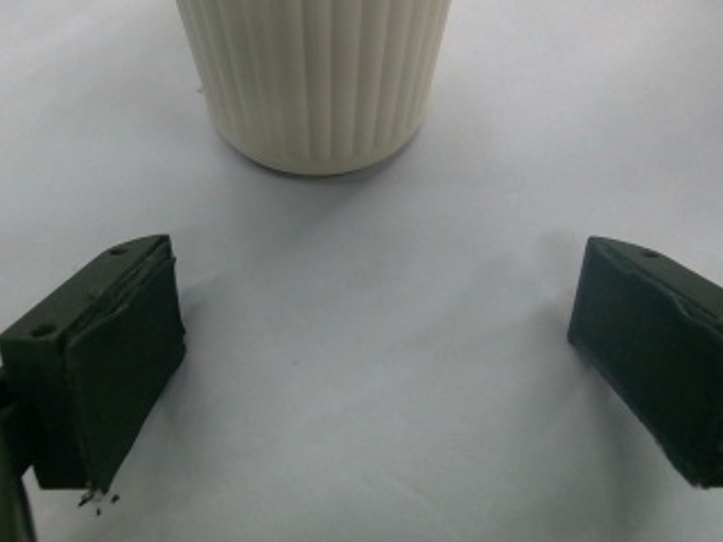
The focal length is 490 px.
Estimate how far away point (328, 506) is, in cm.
9.0
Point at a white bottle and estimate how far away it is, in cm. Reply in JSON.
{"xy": [317, 66], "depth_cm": 9.0}
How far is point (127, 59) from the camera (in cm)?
13.4
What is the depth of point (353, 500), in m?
0.090
